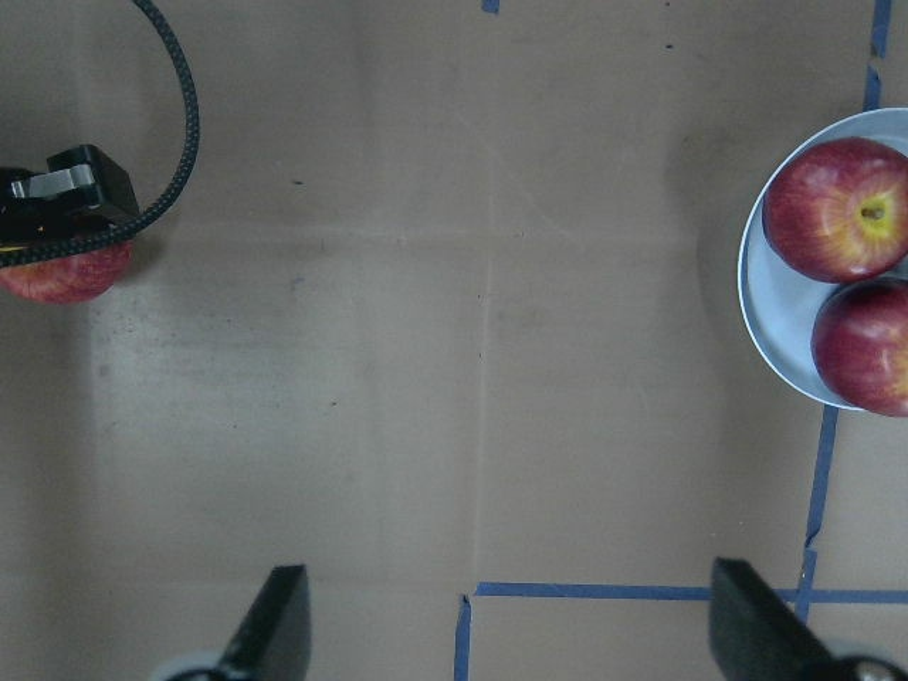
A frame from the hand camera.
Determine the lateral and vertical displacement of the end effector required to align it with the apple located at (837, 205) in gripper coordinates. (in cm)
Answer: Move 18.7 cm to the right and 10.8 cm up.
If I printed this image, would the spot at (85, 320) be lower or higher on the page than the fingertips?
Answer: The spot at (85, 320) is higher in the image.
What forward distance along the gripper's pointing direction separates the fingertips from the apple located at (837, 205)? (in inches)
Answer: I'd say 7.8 in.
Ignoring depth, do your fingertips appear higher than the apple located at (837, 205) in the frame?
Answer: No.
